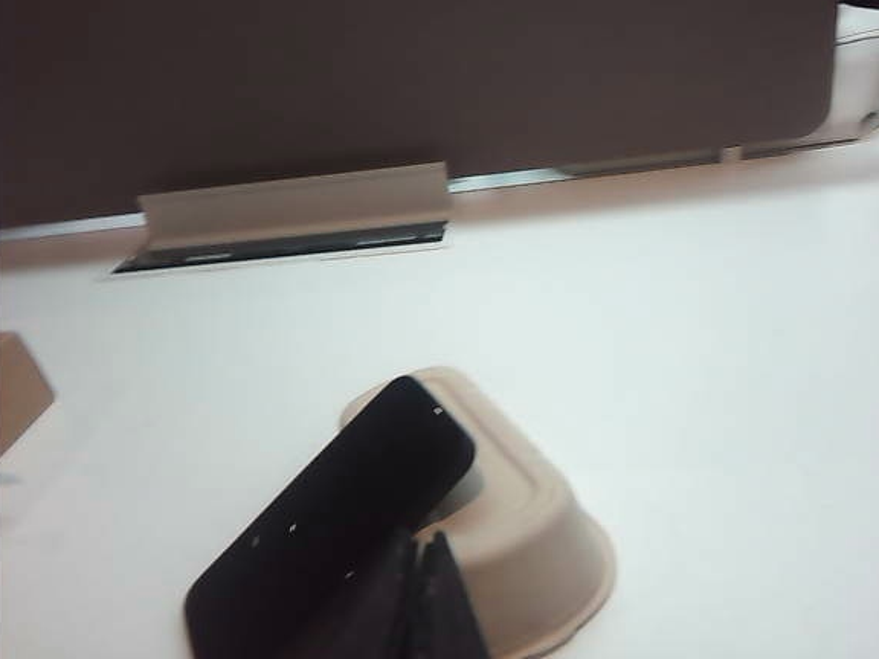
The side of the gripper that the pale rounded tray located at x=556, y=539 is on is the right.
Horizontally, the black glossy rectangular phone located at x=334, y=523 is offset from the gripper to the left.
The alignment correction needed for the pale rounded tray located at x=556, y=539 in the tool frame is 3.7 cm right and 17.7 cm down.
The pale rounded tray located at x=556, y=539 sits 31.3 cm from the camera.
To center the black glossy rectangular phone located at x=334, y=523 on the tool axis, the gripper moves 6.4 cm left and 17.5 cm down.
